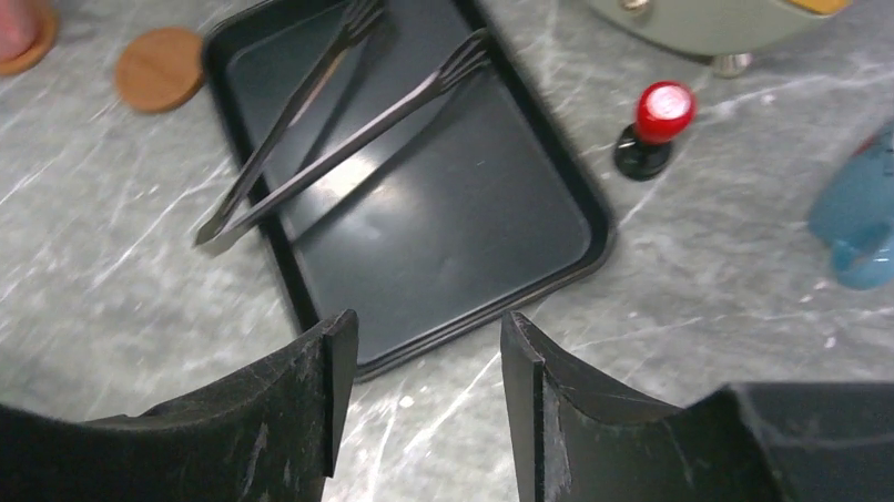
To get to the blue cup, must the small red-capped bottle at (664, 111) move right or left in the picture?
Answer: right
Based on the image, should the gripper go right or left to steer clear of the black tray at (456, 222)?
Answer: left
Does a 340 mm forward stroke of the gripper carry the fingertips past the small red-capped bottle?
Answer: Yes
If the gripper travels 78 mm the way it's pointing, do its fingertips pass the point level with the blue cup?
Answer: No
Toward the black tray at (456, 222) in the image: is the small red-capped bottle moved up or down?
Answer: down
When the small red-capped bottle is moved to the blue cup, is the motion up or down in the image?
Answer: down
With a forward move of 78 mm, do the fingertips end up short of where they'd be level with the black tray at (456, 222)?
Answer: Yes
